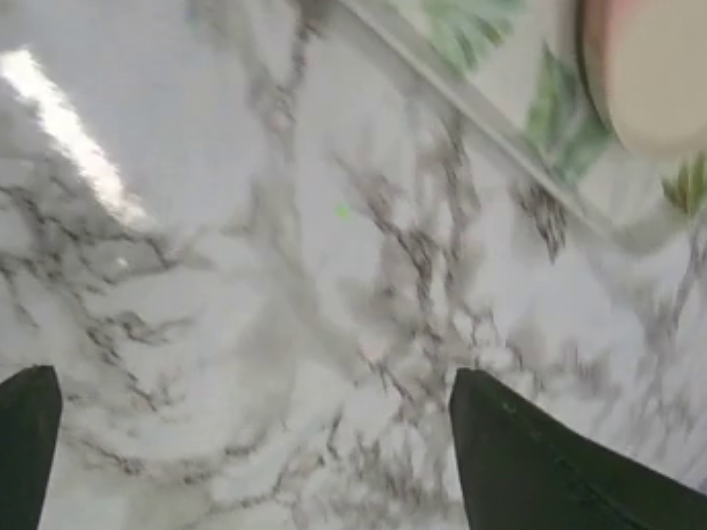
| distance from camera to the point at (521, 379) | 17.3 in |
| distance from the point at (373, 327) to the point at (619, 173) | 5.8 in |
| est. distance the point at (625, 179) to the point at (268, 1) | 9.3 in |
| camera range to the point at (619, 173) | 15.2 in |
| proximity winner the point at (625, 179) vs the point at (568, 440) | The point at (568, 440) |
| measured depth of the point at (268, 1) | 8.6 in |
